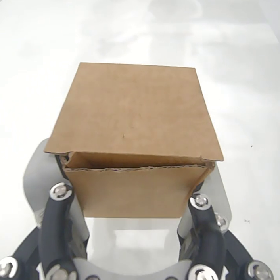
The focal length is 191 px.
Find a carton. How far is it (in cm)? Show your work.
Position in the image: (134, 119)
Edge pixels: (49, 138), (218, 144)
Span in pixels = sqrt((218 - 49)^2 + (144 - 138)^2) = 169 px
True span ≈ 8.2 cm
Distance = focal length * true span / span in pixels = 191 * 8.2 / 169 = 9.3 cm
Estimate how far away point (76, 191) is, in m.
0.104
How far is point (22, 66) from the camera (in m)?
0.318
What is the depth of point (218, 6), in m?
0.382
